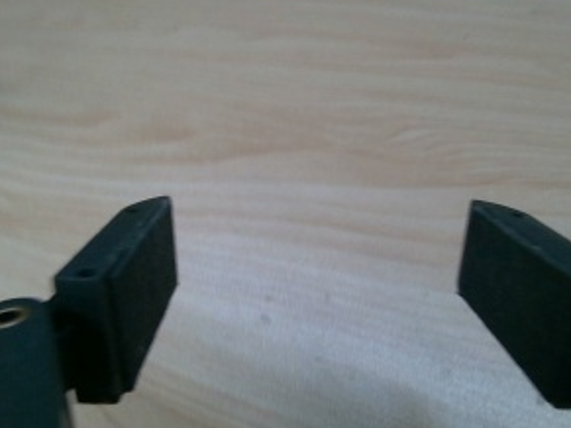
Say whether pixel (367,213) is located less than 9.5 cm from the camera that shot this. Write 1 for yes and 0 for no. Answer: 0
